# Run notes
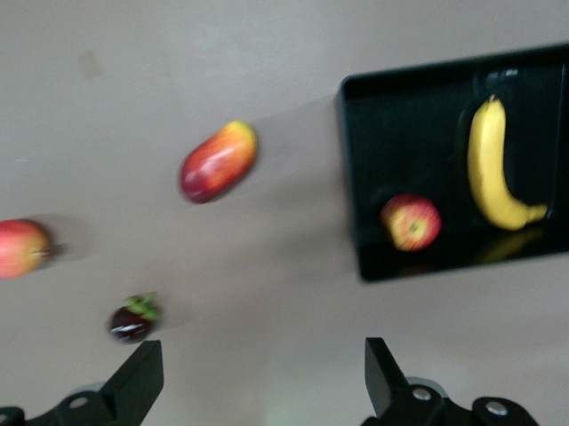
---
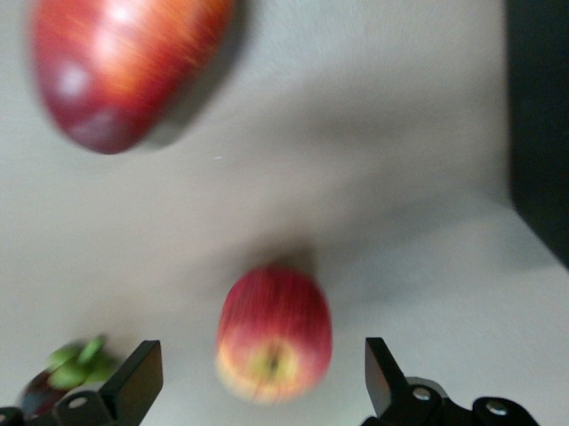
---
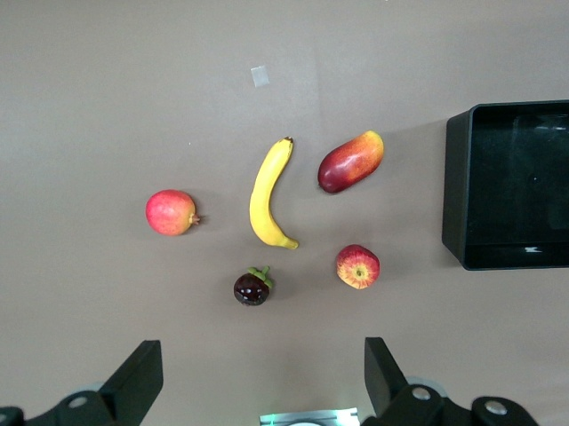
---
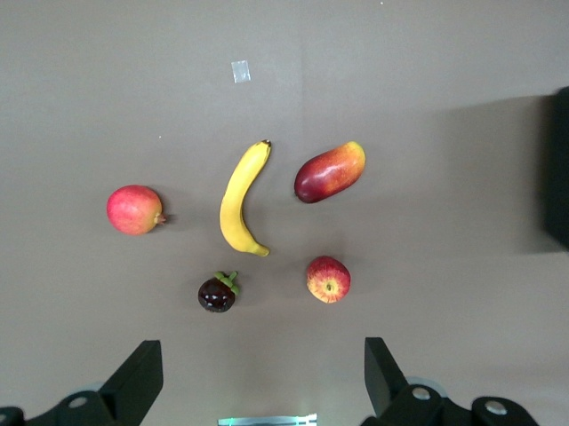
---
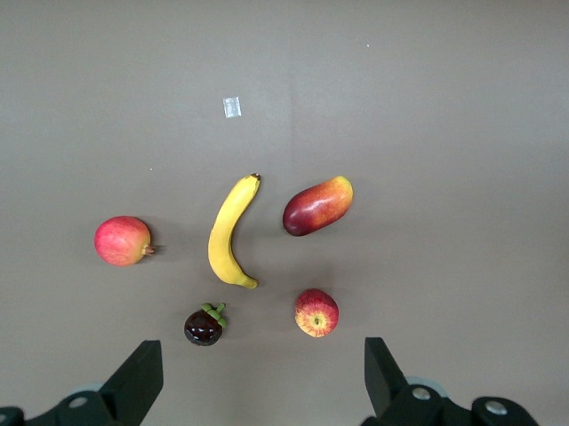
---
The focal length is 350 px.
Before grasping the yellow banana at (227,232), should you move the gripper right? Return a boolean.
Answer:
false
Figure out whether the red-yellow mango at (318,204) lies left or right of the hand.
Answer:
The red-yellow mango at (318,204)? right.
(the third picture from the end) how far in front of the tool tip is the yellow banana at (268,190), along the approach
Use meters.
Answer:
Roughly 0.415 m ahead of the tips.
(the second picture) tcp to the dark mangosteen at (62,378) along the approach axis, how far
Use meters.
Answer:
I'd say 0.079 m.
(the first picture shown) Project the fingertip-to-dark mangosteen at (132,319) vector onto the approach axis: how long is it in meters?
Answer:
Approx. 0.314 m.
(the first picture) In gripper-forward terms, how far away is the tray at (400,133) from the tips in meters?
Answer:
The tray at (400,133) is 0.316 m ahead.
